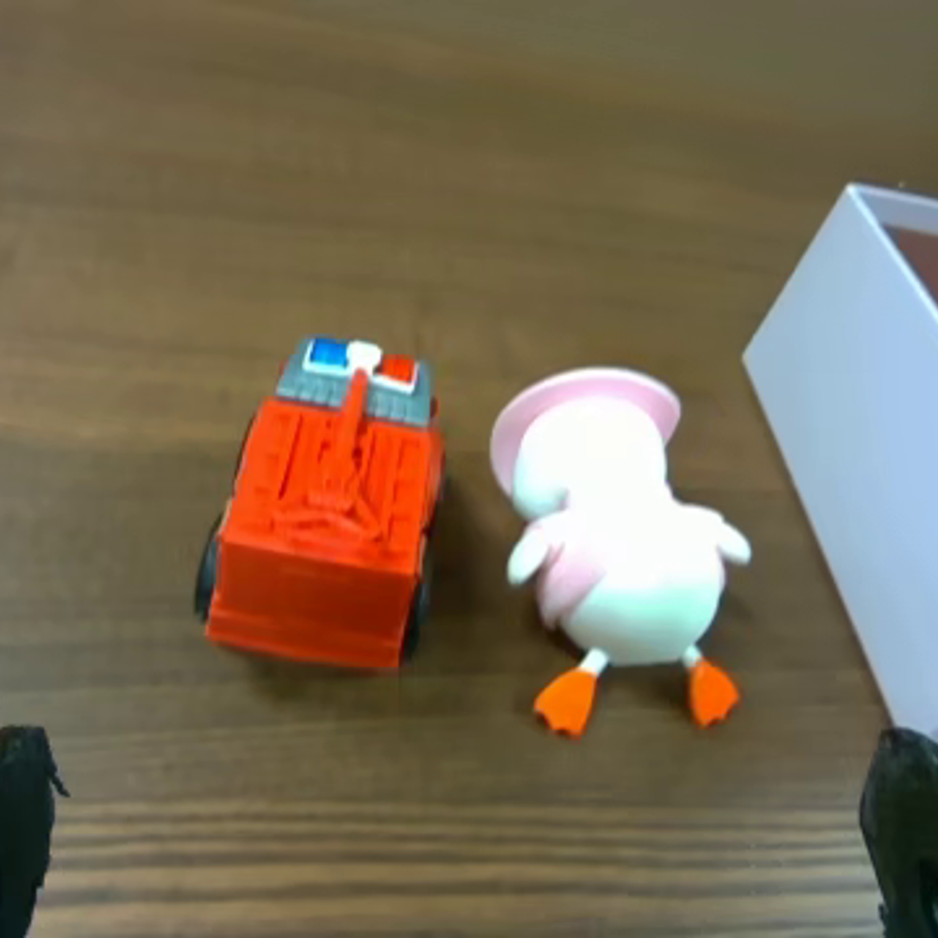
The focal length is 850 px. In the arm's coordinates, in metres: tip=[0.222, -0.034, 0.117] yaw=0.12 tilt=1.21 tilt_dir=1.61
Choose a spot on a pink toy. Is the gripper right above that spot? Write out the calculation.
Pink toy: pixel (621, 548)
Spot straight below the gripper: below the picture
Gap right in the picture: about 0.066 m
Gap up in the picture: about 0.106 m
Picture right, in the arm's axes = (cos(yaw), sin(yaw)) = (cos(0.12), sin(0.12)) = (0.993, 0.120)
Picture up, in the arm's axes = (-sin(yaw), cos(yaw)) = (-0.120, 0.993)
Move = gap right * picture right + gap up * picture up = 0.066 * (0.993, 0.120) + 0.106 * (-0.120, 0.993) = (0.053, 0.113) m
Target = tip + move = (0.222, -0.034) + (0.053, 0.113) = (0.275, 0.079) m
Length of the move = sqrt(0.053^2 + 0.113^2) = 0.125 m
Lined up (within 0.02 m)? 0.125 >= 0.02, so no
